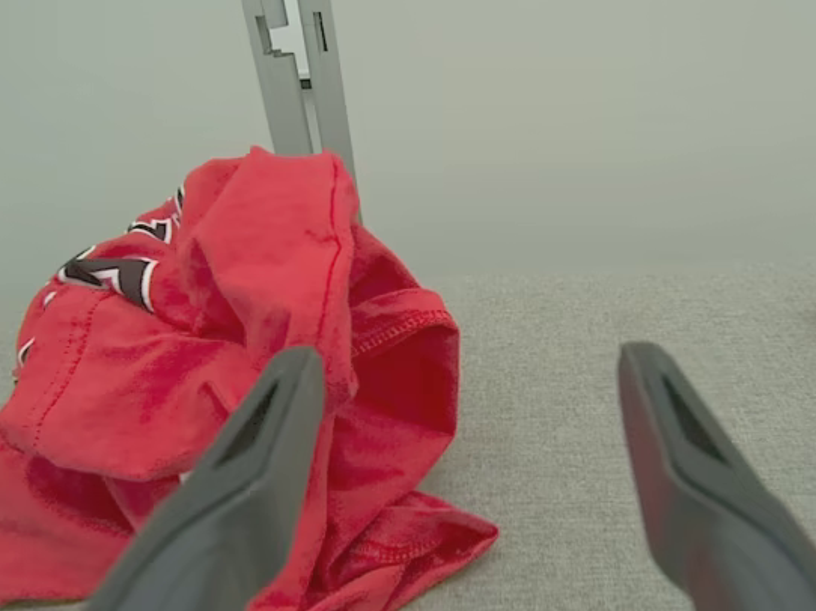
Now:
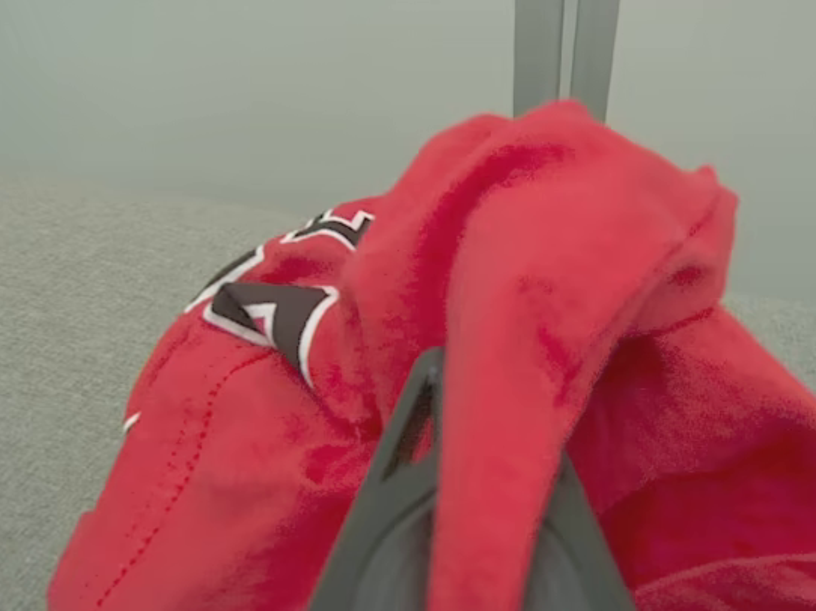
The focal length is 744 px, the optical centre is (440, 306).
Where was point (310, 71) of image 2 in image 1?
[109, 196]
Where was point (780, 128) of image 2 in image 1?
[484, 175]
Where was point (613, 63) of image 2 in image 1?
[353, 149]
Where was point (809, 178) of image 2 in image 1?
[515, 207]
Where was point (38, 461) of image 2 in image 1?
out of view
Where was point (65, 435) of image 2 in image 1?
out of view
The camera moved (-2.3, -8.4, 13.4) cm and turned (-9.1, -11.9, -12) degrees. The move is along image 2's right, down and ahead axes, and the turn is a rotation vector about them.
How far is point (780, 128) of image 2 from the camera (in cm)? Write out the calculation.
Same point in image 1: (484, 175)
Lens distortion: small
Without the rotation = (484, 175) rotated by (9.1, 11.9, 12) degrees = (690, 71)
Parallax in x = 690 − 780 = -90 px
Pixels from centre = 690 − 440 = 250 px
Depth = (focal length × move right − pixels from centre × move ahead) / parallax = (744 × (-2.3) − 250 × 13.4) / (-90) = (-1711.2 − 3350) / (-90) = -5061.2 / (-90) = 56.2 cm
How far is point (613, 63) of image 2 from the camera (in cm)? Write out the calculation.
Same point in image 1: (353, 149)
Lens distortion: small
Without the rotation = (353, 149) rotated by (9.1, 11.9, 12) degrees = (556, 21)
Parallax in x = 556 − 613 = -57 px
Pixels from centre = 556 − 440 = 116 px
Depth = (focal length × move right − pixels from centre × move ahead) / parallax = (744 × (-2.3) − 116 × 13.4) / (-57) = (-1711.2 − 1554.4) / (-57) = -3265.6 / (-57) = 57.3 cm
